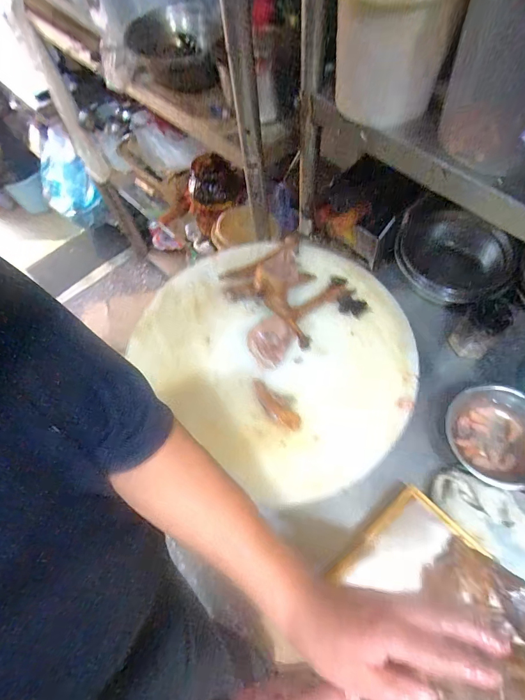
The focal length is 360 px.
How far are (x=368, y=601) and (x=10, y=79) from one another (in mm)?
1789

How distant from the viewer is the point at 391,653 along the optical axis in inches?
11.20

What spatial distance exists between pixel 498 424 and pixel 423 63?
23.47 inches

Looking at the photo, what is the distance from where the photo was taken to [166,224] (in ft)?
3.96

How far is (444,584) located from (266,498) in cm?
27.3

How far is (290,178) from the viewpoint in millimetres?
960

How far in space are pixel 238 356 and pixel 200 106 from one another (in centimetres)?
49.4

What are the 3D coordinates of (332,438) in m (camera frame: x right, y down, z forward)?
(0.101, 0.129, 0.500)

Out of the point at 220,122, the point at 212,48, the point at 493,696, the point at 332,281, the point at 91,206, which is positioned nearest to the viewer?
the point at 493,696

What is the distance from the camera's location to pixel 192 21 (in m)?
0.80

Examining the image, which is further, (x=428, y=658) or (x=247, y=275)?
(x=247, y=275)

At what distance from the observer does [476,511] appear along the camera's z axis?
1.661 ft

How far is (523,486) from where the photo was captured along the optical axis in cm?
50.5

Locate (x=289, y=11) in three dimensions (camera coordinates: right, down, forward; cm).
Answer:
(4.8, -58.0, 65.9)

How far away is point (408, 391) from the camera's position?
524 mm

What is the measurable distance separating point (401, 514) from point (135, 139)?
1.30 meters

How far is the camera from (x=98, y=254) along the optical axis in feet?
6.13

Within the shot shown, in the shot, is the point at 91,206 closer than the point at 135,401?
No

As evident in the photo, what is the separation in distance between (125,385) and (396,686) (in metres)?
0.35

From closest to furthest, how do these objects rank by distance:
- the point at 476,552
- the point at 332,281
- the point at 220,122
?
the point at 476,552 → the point at 332,281 → the point at 220,122

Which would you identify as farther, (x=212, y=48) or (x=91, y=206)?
(x=91, y=206)

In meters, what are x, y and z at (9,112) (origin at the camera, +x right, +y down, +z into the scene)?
(-1.275, -1.191, 1.957)

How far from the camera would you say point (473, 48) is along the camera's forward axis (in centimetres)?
43.5
